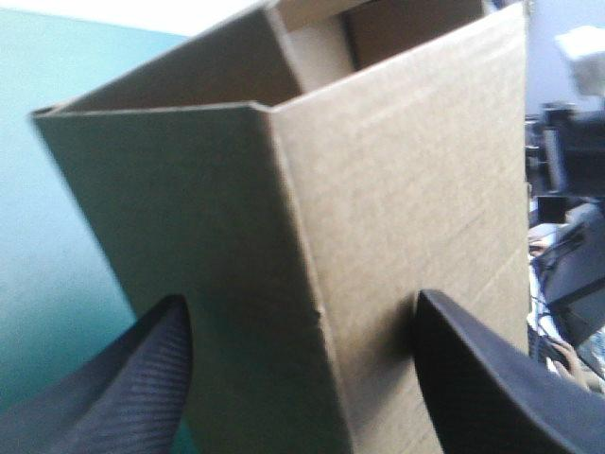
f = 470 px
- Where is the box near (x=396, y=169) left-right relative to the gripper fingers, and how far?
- My estimate is 2.1cm to the right.
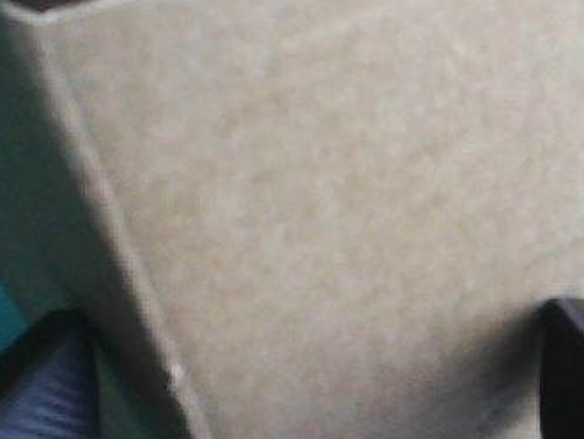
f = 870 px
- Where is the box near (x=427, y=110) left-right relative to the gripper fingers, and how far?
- My estimate is 1.1cm to the right.
